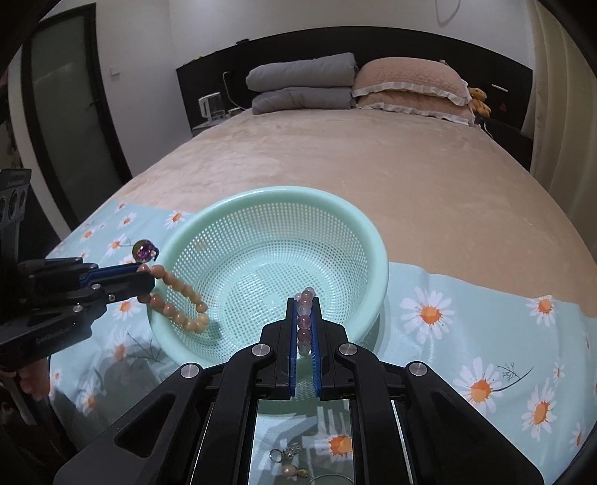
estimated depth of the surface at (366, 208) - 34.0 cm.
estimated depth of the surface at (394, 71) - 86.9 cm.
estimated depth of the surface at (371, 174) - 42.4 cm.
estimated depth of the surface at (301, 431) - 14.3 cm.
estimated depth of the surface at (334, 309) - 22.2 cm.
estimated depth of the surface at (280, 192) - 25.5 cm.
